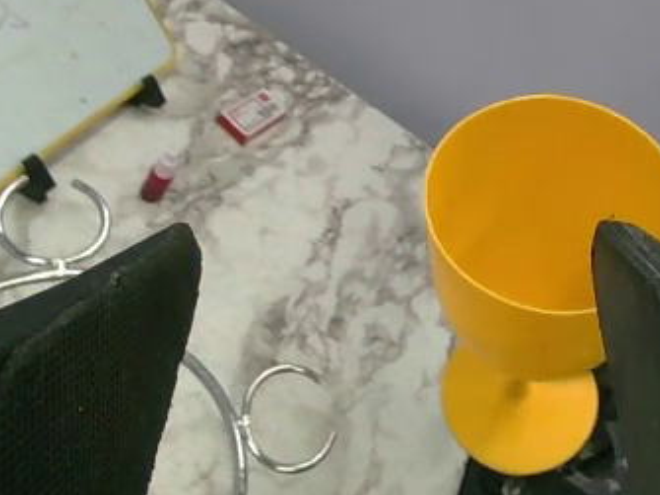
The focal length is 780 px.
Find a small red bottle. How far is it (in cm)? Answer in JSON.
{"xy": [160, 176], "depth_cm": 64.3}
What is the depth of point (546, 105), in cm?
27.1
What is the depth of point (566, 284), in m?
0.305
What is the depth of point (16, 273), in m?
0.564
